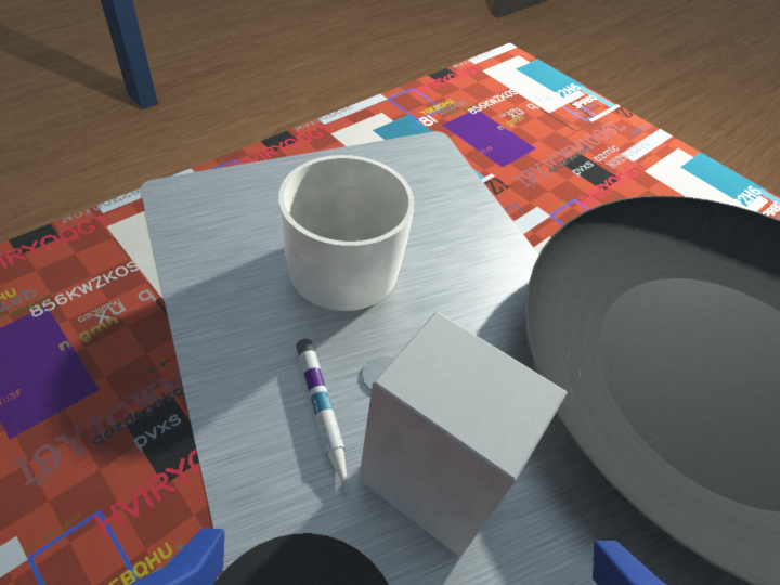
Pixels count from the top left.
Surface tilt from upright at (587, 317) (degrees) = 74
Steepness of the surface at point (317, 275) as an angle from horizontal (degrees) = 87
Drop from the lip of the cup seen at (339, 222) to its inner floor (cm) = 6
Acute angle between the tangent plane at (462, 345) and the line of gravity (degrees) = 90
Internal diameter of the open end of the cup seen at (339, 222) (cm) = 7
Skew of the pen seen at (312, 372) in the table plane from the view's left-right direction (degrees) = 71
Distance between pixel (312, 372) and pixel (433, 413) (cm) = 12
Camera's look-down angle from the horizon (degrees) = 50
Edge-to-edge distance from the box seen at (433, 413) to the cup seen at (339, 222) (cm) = 8
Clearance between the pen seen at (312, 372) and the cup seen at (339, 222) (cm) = 3
